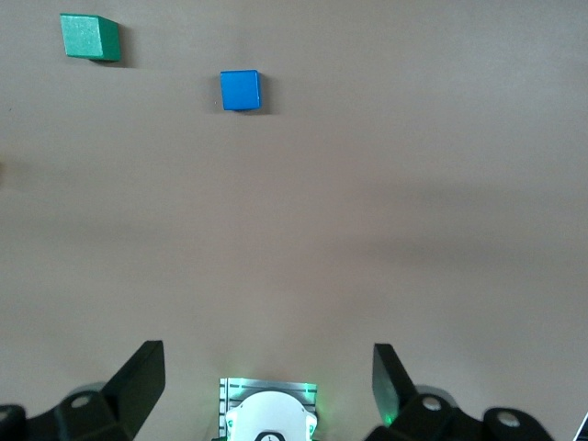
<question>Judging by the image, how wide do you think the blue cube at (240, 84) is in m? A rough figure will do.</question>
<answer>0.05</answer>
<question>Give me the depth of the blue cube at (240, 84). Answer in m. A rough figure will do.</question>
<answer>0.47</answer>
